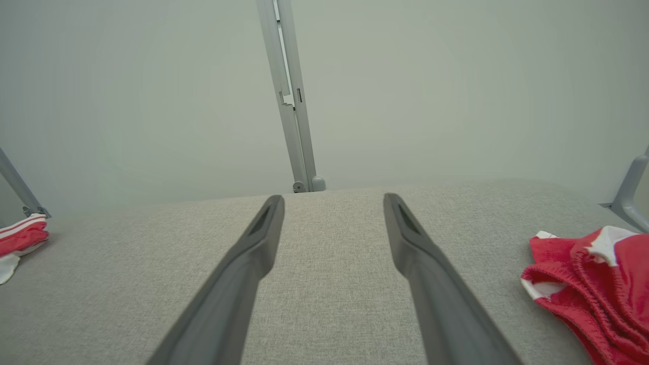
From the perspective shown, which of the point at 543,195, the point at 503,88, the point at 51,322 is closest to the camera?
the point at 51,322

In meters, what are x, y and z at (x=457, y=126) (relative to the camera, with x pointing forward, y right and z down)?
(0.655, 0.355, -0.148)

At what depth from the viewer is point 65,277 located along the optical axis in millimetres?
305

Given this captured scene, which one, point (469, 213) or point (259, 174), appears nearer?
point (469, 213)

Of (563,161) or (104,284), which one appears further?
(563,161)

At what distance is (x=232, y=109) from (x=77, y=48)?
42.4 centimetres

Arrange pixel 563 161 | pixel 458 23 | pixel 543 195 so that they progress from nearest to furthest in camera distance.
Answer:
pixel 543 195, pixel 458 23, pixel 563 161

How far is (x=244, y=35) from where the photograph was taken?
584 mm

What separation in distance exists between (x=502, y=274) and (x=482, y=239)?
5.2 cm

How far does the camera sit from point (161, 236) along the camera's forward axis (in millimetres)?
364

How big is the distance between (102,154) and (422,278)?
990mm

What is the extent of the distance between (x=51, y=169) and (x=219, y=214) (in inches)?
32.59

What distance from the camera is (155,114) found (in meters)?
0.683

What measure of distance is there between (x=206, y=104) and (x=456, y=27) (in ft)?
2.101

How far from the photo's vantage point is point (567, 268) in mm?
198

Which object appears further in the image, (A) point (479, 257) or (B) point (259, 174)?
(B) point (259, 174)

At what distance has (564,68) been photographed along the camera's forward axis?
56.8cm

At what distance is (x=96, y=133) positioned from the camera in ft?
2.360

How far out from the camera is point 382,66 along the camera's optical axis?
60.3 cm

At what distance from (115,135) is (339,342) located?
0.856 meters

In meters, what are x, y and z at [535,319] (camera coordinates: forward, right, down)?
(0.197, 0.174, 0.113)

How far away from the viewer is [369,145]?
27.57 inches

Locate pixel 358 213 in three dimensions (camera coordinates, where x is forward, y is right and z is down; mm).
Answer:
(360, 51, 45)
